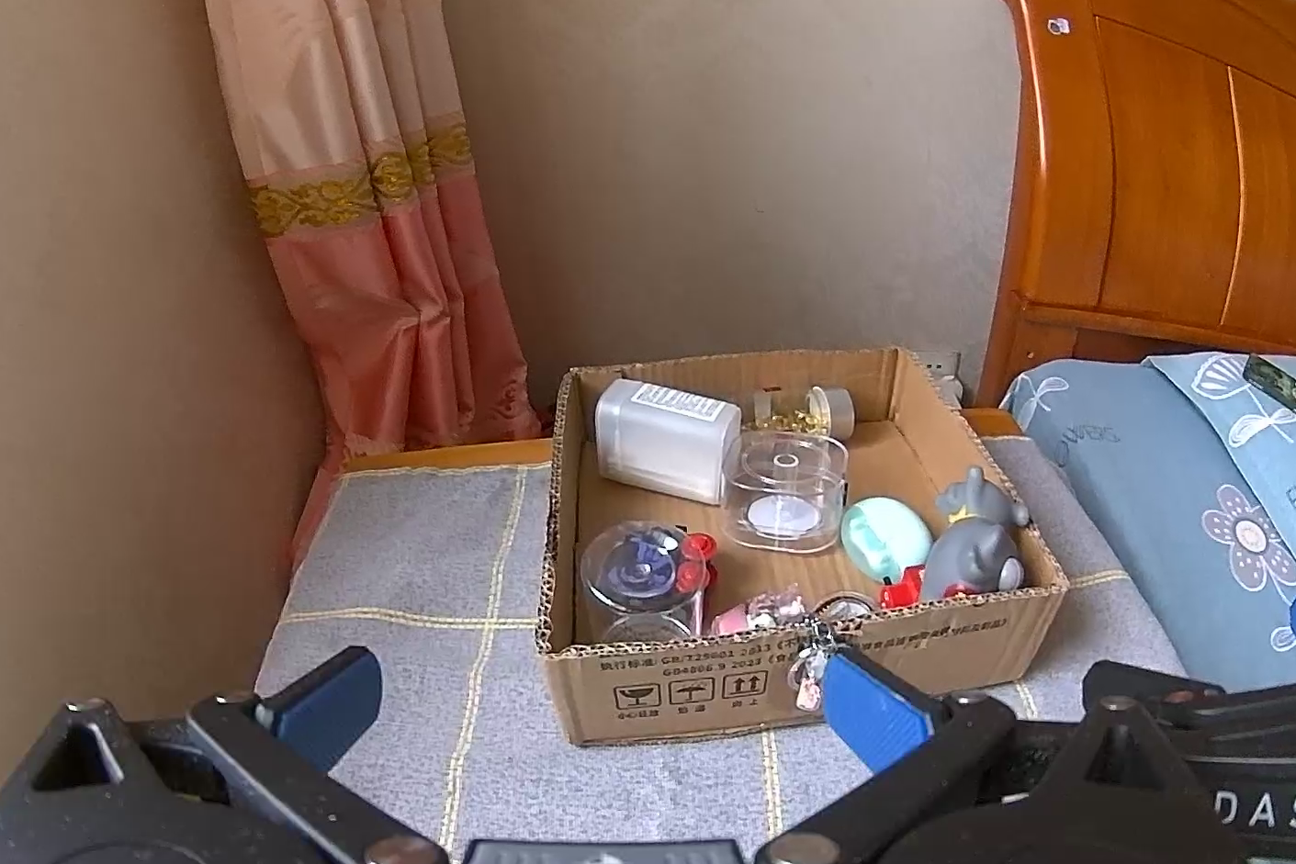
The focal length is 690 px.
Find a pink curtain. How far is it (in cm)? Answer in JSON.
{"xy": [372, 243], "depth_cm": 62.7}
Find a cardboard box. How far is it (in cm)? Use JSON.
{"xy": [914, 656], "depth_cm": 28.7}
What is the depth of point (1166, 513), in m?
0.525
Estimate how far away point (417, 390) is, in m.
0.740
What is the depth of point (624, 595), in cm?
34.4
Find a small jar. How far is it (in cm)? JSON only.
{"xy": [804, 409], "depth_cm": 48.4}
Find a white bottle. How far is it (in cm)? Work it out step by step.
Location: (666, 441)
Opposite edges: (651, 490), (675, 388)
Span in the image = √((675 - 651)² + (490 - 388)²) = 105 px
Real span ≈ 6.6 cm
Depth = focal length · real span / span in the image = 690 · 6.6 / 105 = 43.4 cm
